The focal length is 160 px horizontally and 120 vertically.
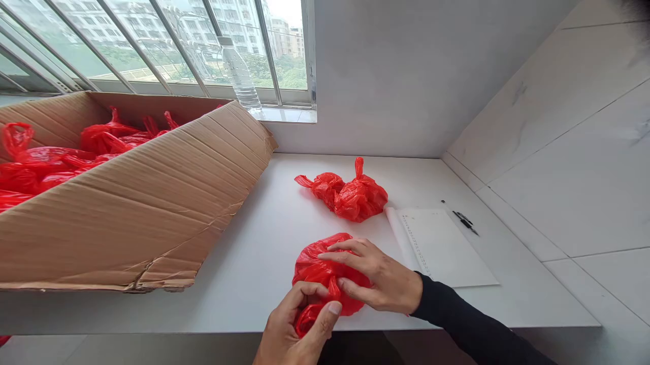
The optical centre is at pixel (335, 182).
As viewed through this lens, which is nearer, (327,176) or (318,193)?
(318,193)

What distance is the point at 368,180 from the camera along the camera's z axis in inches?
15.94

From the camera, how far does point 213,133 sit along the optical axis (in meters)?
0.340

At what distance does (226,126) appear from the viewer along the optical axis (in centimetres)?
37.3

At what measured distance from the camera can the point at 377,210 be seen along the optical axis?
0.412 metres

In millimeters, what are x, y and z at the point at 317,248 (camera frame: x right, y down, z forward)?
(-35, 170, 309)

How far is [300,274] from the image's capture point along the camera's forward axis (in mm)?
278

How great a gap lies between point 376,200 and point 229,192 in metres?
0.329

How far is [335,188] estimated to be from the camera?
42.4 cm

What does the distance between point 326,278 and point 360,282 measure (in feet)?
0.198

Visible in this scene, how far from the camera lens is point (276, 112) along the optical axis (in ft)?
2.080

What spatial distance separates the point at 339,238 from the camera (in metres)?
0.339

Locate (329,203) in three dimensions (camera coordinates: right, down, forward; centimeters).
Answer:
(-1.4, 6.8, 38.9)

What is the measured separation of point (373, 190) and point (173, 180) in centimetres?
37.9

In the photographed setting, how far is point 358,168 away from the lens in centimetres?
42.2

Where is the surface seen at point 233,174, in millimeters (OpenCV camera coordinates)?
(-223, -21, 351)

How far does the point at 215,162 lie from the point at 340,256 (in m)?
0.331

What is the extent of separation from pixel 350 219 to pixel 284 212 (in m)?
0.273

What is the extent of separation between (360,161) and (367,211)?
0.171 metres
